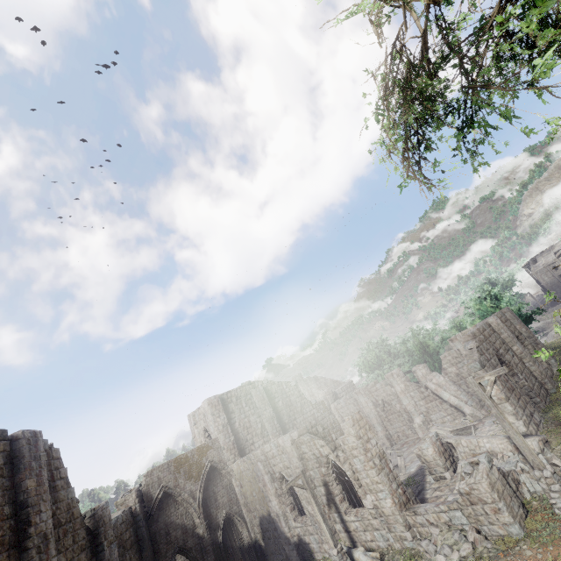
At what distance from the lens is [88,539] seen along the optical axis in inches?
552

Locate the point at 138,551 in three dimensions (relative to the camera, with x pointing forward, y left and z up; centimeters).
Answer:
(1755, 891, -1697)

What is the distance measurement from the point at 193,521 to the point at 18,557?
13.4 meters

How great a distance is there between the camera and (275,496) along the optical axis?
784 inches

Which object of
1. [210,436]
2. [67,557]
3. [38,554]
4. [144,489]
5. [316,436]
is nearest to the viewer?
[38,554]

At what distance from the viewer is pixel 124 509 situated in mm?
17891

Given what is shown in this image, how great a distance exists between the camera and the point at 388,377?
27875 millimetres

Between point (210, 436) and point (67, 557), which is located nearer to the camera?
point (67, 557)

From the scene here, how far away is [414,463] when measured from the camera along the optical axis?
21.0 metres

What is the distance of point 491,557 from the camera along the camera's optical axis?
956cm

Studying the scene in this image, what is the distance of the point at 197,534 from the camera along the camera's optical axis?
20.5m

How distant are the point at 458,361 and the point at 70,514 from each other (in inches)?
1249

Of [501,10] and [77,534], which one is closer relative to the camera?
[501,10]

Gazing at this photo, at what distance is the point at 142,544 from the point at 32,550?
10306 mm

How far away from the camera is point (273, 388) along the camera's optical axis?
3159 centimetres

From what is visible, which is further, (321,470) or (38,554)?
(321,470)

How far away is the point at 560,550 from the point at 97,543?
19434 millimetres

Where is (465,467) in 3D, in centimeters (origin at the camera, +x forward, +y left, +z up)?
(1155, -760, -770)

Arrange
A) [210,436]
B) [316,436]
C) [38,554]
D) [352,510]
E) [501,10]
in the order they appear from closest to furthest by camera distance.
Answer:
[501,10] → [38,554] → [352,510] → [316,436] → [210,436]

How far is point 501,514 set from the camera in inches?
393

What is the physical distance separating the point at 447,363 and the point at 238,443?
73.1 ft

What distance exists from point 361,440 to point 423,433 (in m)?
15.3

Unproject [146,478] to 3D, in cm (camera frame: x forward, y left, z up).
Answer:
(2056, 980, -1449)
